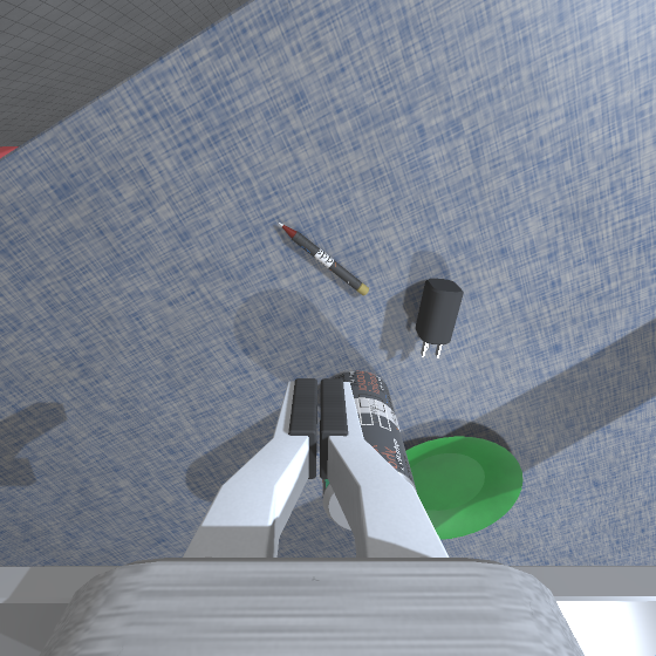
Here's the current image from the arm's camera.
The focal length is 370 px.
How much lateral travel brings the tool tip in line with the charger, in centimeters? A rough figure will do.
9 centimeters to the right.
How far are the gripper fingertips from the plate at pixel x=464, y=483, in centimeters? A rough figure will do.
36 centimeters.
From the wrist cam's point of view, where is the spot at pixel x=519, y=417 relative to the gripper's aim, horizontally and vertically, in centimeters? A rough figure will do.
20 centimeters to the right / 16 centimeters down.
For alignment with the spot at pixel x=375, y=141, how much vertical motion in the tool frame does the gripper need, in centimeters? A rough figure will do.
9 centimeters up.
